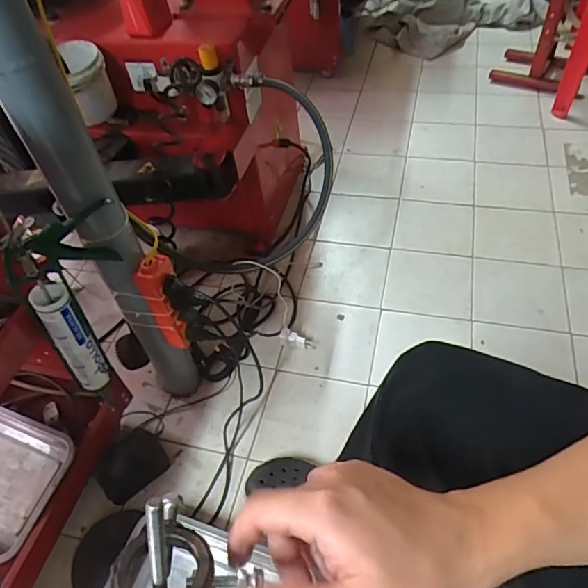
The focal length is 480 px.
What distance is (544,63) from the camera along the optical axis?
1.815m

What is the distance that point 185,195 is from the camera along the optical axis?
0.979m

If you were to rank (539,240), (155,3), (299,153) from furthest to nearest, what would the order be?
(299,153) > (539,240) > (155,3)

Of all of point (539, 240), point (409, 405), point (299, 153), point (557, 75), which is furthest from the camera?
point (557, 75)

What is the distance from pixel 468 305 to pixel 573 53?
1005 millimetres

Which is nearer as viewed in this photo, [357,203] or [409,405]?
[409,405]

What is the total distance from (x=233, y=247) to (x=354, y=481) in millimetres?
1103

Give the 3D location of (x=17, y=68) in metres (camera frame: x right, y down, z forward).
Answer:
(-0.293, -0.239, 0.512)

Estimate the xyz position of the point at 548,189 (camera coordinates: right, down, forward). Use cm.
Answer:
(72.7, -29.8, 138.0)

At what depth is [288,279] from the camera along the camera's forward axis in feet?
3.990

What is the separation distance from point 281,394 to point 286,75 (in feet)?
4.155

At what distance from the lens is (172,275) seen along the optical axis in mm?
774

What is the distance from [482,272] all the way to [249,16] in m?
0.780

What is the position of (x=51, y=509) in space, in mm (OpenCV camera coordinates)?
(-414, 369, 827)

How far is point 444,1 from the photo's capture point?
2.218m

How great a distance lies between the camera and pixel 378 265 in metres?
1.248

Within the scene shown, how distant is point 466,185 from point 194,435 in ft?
3.436

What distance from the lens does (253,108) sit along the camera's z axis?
1067mm

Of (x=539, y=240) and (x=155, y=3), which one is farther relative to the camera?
(x=539, y=240)

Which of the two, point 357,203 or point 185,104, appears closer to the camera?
point 185,104

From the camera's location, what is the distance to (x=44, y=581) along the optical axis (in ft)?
2.767

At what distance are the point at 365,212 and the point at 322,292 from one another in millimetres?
345

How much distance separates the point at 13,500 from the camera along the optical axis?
858 millimetres
